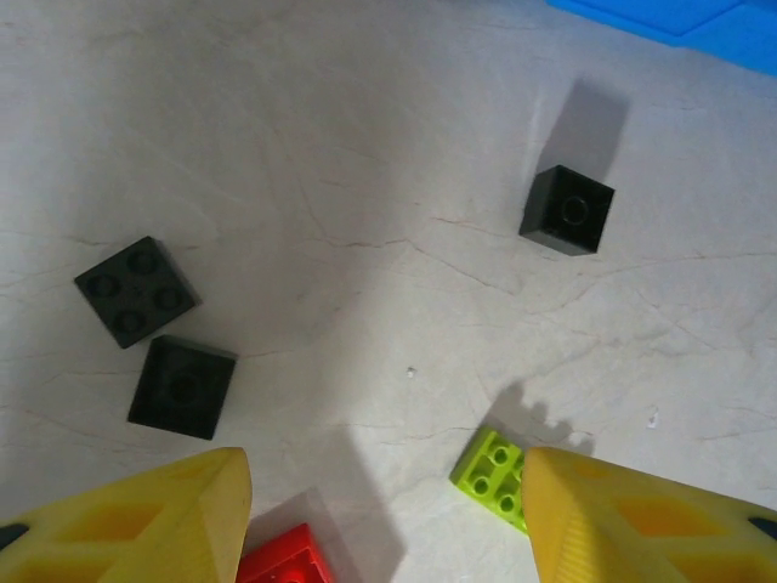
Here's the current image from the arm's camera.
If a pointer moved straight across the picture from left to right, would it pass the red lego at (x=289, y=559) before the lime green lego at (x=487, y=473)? yes
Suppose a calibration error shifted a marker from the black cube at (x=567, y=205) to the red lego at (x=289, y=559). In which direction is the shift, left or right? left
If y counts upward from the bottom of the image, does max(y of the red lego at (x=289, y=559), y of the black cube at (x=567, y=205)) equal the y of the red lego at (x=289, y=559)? no
